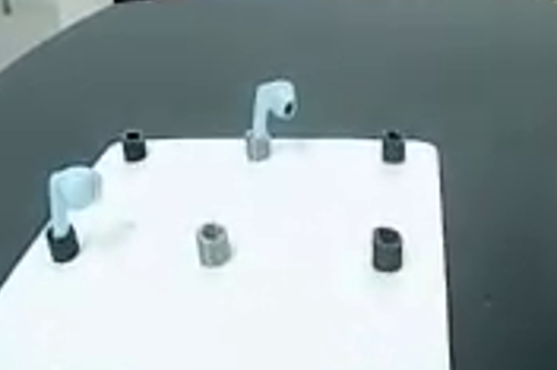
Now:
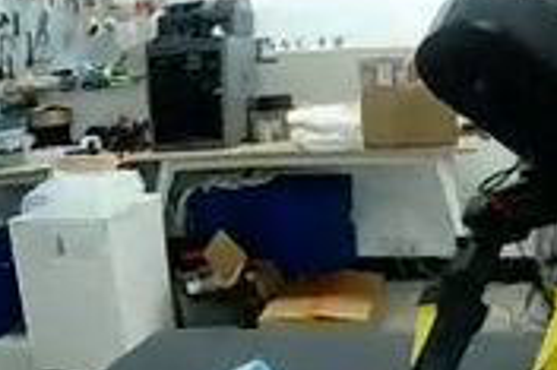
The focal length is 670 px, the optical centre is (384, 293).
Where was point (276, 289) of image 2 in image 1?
hidden
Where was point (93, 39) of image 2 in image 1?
out of view
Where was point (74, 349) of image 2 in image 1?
hidden
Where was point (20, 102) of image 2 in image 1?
out of view
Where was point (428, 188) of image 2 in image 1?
out of view
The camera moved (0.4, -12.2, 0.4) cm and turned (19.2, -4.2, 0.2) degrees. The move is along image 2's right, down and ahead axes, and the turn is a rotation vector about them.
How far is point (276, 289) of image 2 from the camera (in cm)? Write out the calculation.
Same point in image 1: hidden, so can't triangulate
Estimated depth ≈ 266.5 cm
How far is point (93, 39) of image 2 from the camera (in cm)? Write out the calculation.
Same point in image 1: out of view, so can't triangulate
Estimated depth ≈ 303.2 cm
